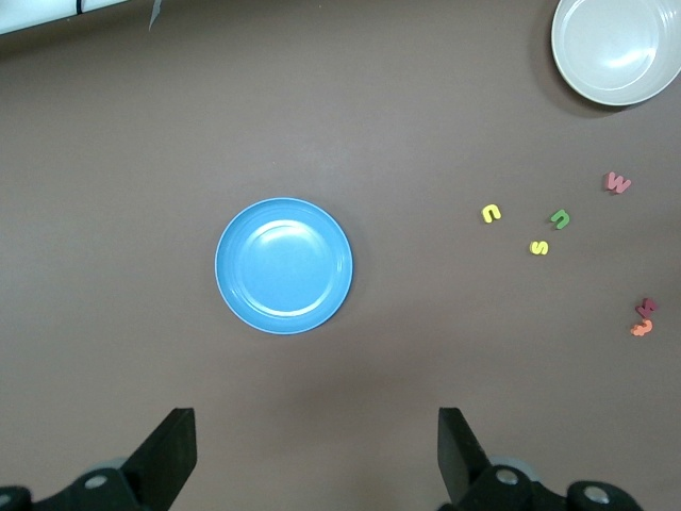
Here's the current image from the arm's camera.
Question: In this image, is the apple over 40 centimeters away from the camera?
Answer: I don't see the apple anywhere in the frame.

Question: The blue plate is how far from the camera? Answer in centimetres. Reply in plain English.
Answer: Estimated at 61.0 centimeters.

